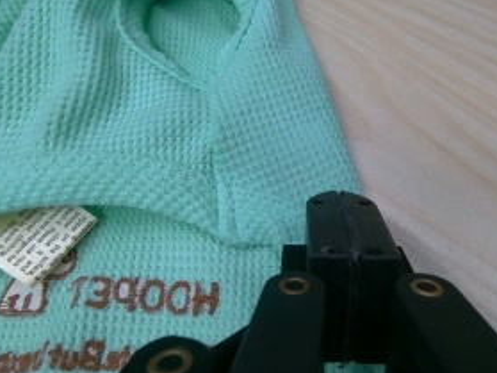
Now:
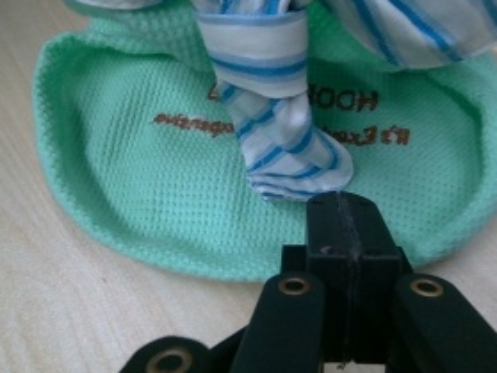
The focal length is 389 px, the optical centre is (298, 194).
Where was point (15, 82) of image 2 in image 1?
out of view
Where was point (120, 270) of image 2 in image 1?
out of view
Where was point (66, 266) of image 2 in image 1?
out of view
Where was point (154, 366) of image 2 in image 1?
on the gripper
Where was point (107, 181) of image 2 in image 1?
out of view
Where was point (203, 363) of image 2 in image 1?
on the gripper
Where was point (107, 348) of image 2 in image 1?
out of view
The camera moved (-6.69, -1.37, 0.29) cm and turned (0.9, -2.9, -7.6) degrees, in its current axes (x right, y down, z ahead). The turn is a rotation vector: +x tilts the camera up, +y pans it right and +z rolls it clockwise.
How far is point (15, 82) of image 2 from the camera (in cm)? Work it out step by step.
Same point in image 1: out of view, so can't triangulate
Depth ≈ 17.1 cm
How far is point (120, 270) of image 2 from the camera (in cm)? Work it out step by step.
Same point in image 1: out of view, so can't triangulate
Depth ≈ 12.9 cm
